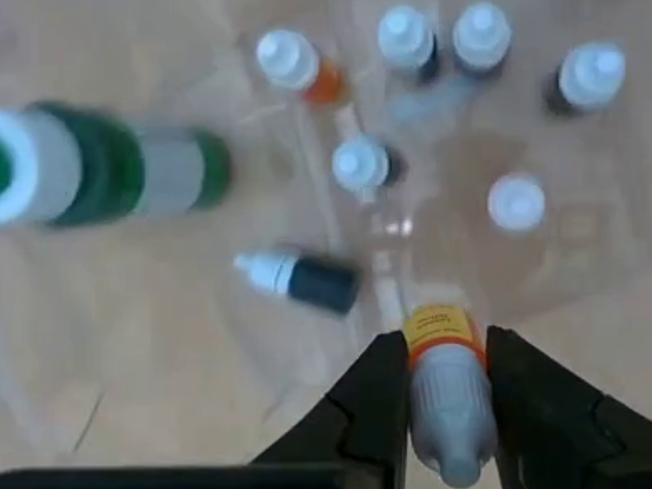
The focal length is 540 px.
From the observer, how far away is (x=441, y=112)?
20.3 cm

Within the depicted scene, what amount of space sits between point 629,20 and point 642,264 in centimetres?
8.9

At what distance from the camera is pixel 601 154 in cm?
19.0

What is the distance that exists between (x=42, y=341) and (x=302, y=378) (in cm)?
12.5

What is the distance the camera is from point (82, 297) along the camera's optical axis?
0.837 feet

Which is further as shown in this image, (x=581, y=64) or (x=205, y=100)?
(x=205, y=100)

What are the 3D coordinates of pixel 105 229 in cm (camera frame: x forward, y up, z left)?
(24.7, 0.6, 9.5)

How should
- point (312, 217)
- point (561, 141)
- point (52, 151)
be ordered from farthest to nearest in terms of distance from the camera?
point (312, 217), point (561, 141), point (52, 151)

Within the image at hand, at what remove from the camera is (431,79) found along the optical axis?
203mm

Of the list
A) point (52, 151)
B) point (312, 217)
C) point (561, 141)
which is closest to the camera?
point (52, 151)

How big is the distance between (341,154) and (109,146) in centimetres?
6.9

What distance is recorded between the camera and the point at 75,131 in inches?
5.97

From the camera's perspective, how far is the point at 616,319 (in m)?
0.195

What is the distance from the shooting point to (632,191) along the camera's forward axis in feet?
0.618

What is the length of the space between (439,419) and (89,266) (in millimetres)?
209

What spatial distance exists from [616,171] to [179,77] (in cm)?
17.6

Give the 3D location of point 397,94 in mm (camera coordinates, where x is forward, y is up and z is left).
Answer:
(207, 58, -28)

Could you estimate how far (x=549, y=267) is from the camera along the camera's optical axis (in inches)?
7.86

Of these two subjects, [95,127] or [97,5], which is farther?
[97,5]

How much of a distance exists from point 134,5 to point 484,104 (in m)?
0.147

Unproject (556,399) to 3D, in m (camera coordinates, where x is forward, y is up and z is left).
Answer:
(0.070, -0.021, -0.031)

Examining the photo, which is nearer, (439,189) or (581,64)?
(581,64)

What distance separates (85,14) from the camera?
9.29 inches
